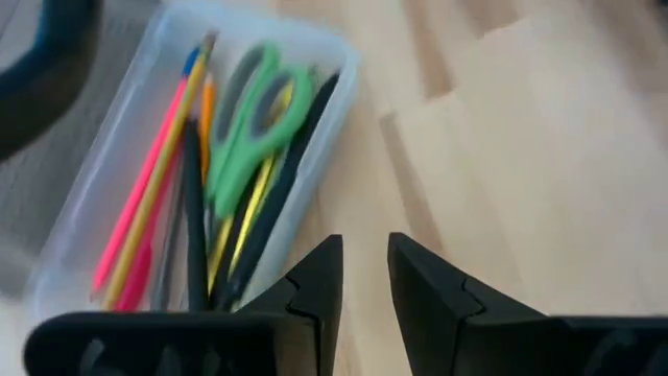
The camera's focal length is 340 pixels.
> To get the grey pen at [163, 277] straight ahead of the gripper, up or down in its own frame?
Down.
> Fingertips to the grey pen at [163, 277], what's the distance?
0.165 metres.
